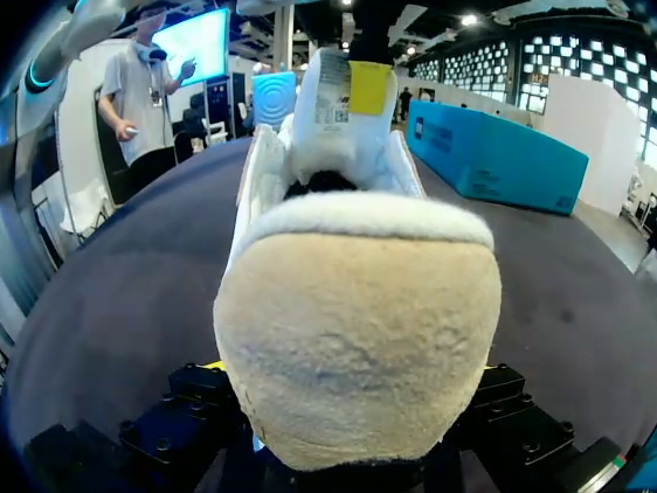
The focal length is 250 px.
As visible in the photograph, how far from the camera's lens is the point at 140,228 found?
280mm

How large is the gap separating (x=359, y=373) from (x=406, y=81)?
268.22 inches

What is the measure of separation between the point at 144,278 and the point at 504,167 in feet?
1.597

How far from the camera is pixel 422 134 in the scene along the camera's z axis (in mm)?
485

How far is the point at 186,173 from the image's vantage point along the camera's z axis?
490 millimetres

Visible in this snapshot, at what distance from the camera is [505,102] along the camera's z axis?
4.367 meters

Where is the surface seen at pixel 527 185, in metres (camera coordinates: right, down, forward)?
(0.330, -0.112, 0.304)

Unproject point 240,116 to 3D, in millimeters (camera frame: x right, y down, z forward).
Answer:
(-1720, -2503, 4033)

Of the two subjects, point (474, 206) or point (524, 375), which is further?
point (474, 206)

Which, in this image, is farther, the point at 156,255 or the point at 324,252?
the point at 156,255

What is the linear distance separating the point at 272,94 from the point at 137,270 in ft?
10.624

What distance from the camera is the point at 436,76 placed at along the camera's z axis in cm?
521.6

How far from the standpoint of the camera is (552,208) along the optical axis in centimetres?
32.3

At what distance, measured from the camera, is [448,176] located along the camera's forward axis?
382 millimetres

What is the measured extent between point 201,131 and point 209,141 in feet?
2.338

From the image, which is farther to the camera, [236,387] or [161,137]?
[161,137]

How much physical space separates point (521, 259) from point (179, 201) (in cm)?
48.2

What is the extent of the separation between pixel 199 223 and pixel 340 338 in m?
0.285

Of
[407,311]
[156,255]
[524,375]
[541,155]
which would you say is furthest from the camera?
[541,155]

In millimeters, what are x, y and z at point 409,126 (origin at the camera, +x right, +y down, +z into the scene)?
(206, -320, 569)

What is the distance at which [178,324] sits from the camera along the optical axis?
15.2 centimetres

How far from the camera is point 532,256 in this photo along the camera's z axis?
21.1cm

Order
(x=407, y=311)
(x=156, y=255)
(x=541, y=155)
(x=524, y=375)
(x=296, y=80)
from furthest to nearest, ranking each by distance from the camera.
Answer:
(x=296, y=80) → (x=541, y=155) → (x=156, y=255) → (x=524, y=375) → (x=407, y=311)
